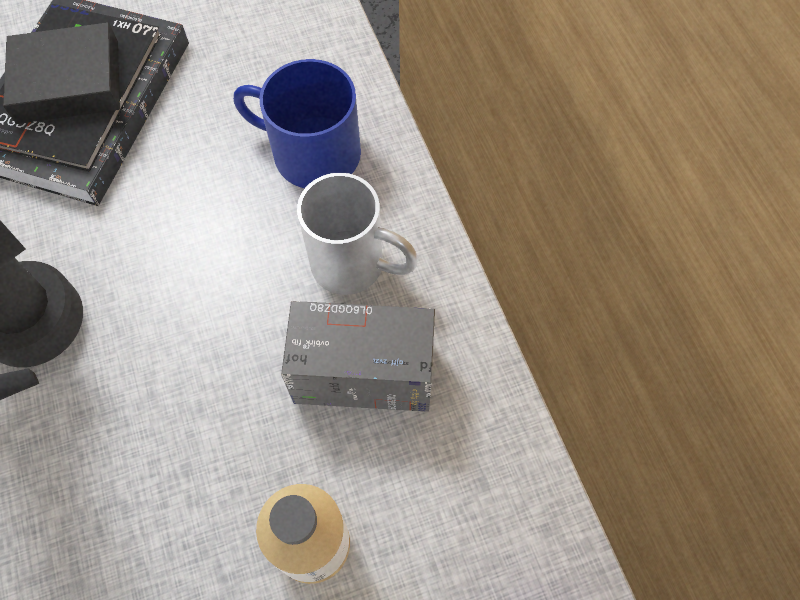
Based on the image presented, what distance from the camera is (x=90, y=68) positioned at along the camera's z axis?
74.7 centimetres

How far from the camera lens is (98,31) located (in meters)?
0.765

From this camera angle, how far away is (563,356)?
103.3cm

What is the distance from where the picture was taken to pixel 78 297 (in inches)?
27.85

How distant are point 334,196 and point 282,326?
0.407ft

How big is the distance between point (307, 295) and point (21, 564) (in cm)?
31.5

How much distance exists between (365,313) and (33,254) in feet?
1.101

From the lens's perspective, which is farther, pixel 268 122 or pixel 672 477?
pixel 672 477

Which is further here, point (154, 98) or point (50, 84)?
point (154, 98)

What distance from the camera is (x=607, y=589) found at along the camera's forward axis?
613 mm

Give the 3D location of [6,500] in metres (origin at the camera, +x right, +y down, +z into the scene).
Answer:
(-0.319, 0.162, 0.645)

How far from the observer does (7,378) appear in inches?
10.74

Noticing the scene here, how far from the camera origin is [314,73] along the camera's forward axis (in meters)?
0.738

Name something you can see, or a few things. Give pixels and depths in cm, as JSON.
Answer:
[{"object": "mug", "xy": [342, 219], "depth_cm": 72.2}]

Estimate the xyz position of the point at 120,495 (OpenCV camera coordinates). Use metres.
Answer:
(-0.227, 0.159, 0.646)

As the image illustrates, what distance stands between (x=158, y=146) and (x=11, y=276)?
0.737ft

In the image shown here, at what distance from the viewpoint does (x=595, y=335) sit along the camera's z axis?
0.898 metres
